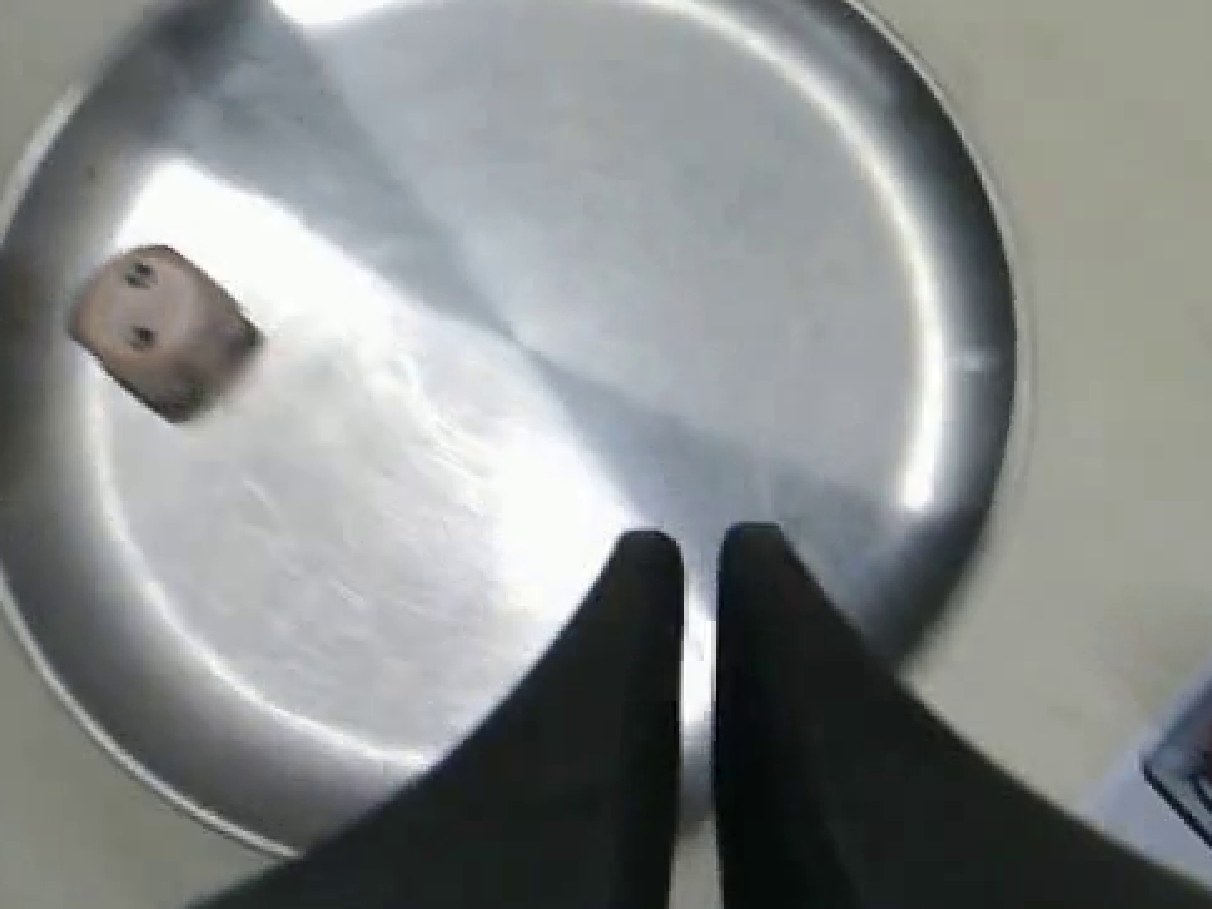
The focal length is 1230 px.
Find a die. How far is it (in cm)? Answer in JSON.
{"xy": [164, 329], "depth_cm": 28.7}
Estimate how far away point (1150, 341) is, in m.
0.337
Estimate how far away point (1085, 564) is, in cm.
32.0
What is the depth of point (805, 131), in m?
0.341
